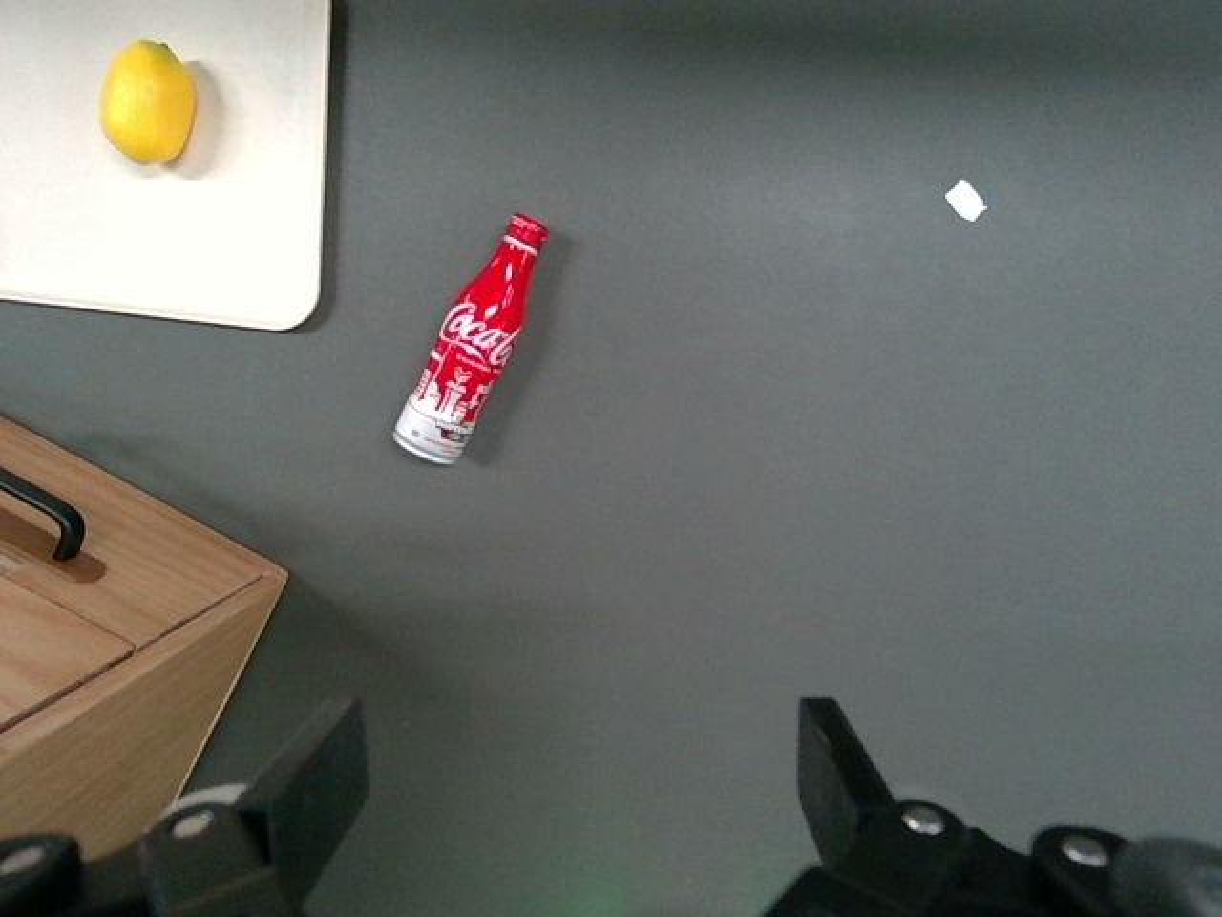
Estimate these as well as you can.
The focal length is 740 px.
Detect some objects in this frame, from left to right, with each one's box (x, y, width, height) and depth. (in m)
white tray: [0, 0, 330, 331], 0.555 m
wooden box: [0, 418, 286, 440], 0.415 m
yellow lemon: [99, 40, 98, 124], 0.498 m
red coca-cola bottle: [393, 214, 155, 250], 0.515 m
small white paper piece: [945, 180, 42, 42], 0.534 m

